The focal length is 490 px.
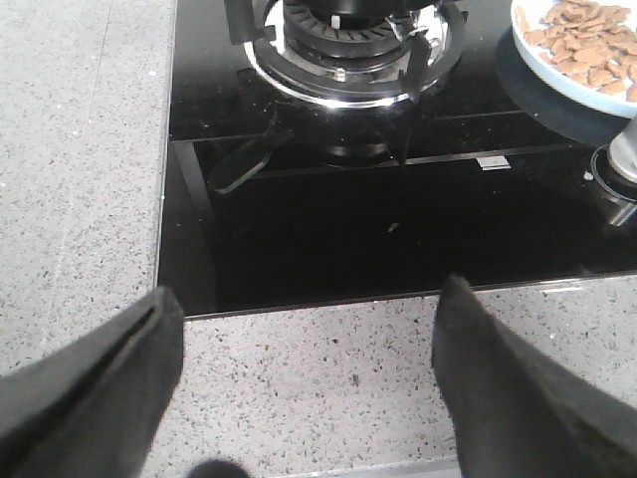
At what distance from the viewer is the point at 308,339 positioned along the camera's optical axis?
0.273 m

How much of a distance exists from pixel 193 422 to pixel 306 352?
0.067m

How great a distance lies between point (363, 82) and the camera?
1.213ft

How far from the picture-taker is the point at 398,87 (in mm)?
367

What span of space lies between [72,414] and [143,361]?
2.1 cm

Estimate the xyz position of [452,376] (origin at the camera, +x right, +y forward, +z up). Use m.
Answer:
(0.029, 0.105, -0.034)

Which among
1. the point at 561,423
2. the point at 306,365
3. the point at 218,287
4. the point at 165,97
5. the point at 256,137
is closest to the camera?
the point at 561,423

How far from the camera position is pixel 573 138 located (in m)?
0.354

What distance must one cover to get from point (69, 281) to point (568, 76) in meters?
0.378

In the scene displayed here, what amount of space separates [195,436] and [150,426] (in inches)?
6.55

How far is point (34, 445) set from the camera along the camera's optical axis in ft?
0.202

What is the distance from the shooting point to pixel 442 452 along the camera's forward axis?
9.50 inches

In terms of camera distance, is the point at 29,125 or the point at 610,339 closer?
the point at 610,339

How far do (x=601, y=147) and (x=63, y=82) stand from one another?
0.406 meters

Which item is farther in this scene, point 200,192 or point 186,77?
point 186,77

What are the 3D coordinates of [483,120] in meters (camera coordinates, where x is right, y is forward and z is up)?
(0.122, 0.364, 0.071)

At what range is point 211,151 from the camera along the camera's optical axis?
1.146 ft

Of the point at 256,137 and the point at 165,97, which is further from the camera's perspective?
the point at 165,97

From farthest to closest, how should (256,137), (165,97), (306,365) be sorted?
(165,97) → (256,137) → (306,365)

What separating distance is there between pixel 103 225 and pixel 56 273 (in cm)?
3.9

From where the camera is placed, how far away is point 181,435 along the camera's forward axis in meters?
0.245

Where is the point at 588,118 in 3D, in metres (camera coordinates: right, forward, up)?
(0.200, 0.365, 0.073)

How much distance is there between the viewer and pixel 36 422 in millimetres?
62
